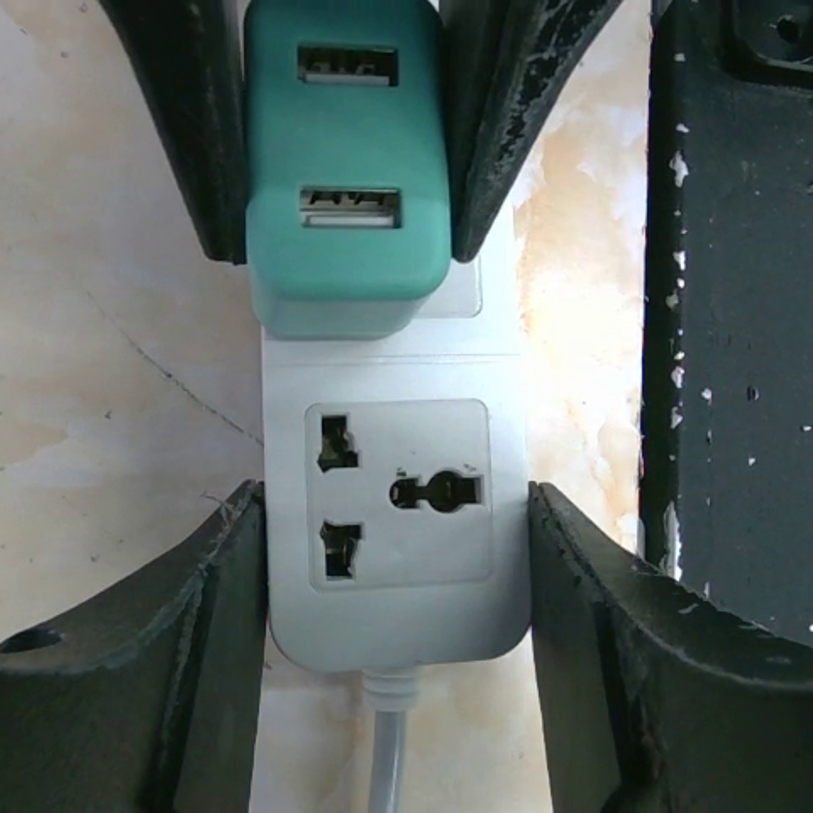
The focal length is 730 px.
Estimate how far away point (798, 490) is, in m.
0.177
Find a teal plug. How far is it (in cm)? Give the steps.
Position in the image: (348, 207)
Edges: (250, 169), (445, 168)
Apparent span = √((445 - 250)² + (169 - 168)²) = 195 px
Real span ≈ 2.4 cm
Depth = focal length · real span / apparent span = 730 · 2.4 / 195 = 9.0 cm
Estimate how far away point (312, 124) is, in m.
0.087
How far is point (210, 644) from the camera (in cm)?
9.3
